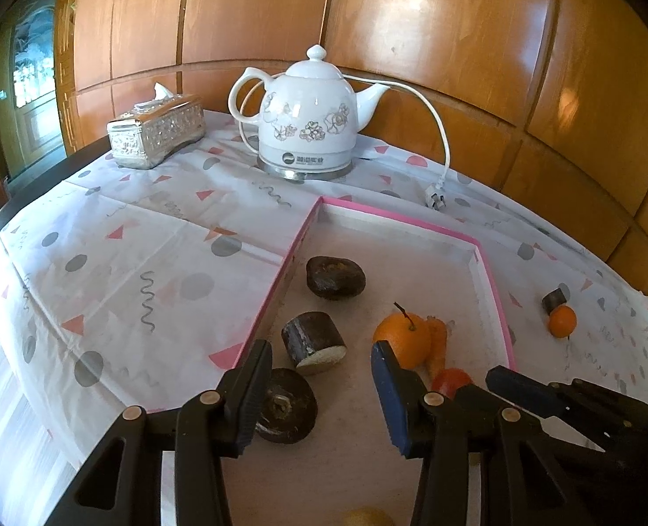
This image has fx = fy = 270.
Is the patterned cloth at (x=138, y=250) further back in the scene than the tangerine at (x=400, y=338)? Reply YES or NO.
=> YES.
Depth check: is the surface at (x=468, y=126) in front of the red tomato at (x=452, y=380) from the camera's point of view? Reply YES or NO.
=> NO.
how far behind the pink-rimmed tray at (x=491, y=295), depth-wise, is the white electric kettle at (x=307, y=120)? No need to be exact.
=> 10 cm.
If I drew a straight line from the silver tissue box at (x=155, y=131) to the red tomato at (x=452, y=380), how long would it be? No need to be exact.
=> 51 cm.
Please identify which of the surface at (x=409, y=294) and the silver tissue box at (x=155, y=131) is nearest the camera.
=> The surface at (x=409, y=294).
